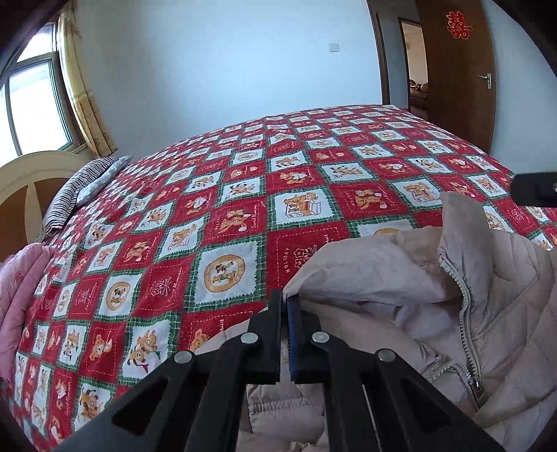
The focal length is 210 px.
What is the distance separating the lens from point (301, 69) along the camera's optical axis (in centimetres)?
139.6

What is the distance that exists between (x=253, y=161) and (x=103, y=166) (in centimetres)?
104.5

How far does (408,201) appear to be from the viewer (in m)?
0.267

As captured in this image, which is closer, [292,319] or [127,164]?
[292,319]

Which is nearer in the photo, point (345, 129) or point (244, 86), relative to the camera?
point (345, 129)

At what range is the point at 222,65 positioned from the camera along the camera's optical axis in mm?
1301

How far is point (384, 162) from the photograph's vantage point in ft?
1.217

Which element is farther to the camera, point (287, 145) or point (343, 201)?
point (287, 145)

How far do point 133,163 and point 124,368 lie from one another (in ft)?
3.920

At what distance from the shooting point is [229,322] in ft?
0.623

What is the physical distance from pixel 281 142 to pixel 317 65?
1.533 m

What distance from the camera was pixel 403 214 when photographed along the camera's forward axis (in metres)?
0.250

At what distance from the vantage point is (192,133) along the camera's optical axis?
165.0 centimetres

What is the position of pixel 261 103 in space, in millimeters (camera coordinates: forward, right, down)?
(1570, -165, -1176)

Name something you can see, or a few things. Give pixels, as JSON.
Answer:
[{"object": "jacket", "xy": [487, 313]}]

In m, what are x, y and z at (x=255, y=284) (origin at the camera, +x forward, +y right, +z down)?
(0.217, -0.026, 0.045)

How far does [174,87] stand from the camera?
4.393ft

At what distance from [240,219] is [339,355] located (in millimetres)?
258
